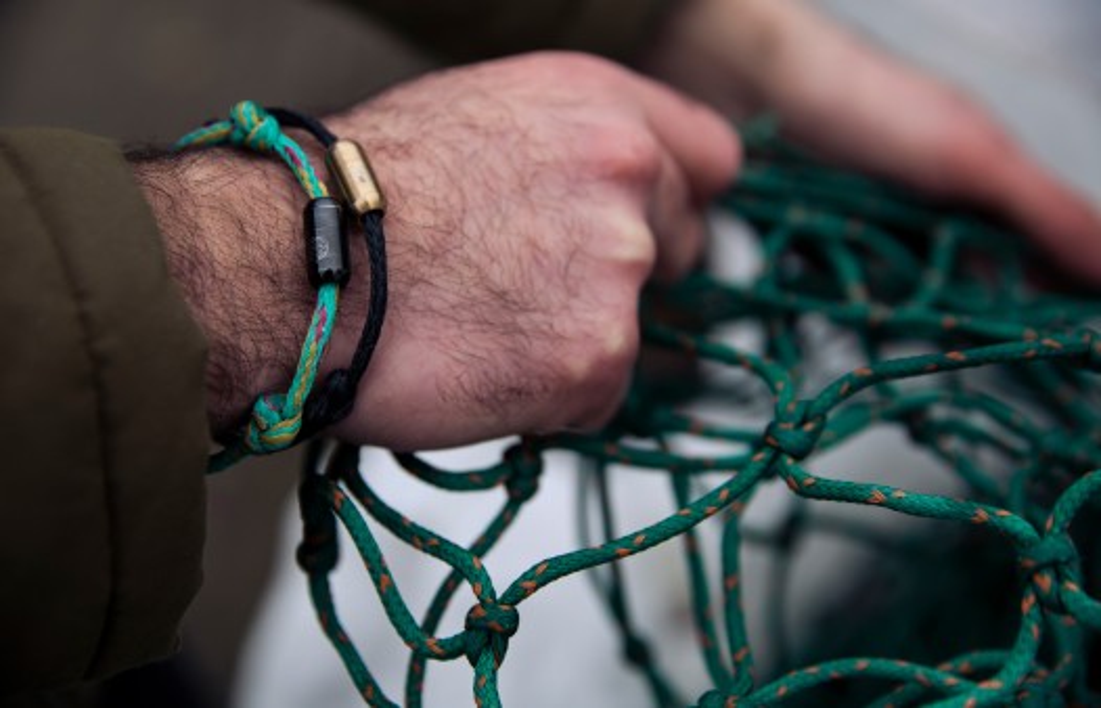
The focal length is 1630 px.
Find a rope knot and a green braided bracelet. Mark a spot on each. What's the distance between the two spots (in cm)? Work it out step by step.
Rope knot: pixel (1049, 568), depth ≈ 32.9 cm
Green braided bracelet: pixel (331, 248), depth ≈ 34.6 cm
Difference across the image ≈ 16.2 cm
Depth difference = 34.6 - 32.9 = 1.7 cm
Distance = √(difference across the image² + depth difference²) = √(16.2² + 1.7²) = 16.3 cm
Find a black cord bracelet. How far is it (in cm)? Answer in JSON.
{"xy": [373, 231], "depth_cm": 35.1}
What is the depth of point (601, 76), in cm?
40.6
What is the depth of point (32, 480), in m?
0.305
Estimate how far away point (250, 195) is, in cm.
35.6
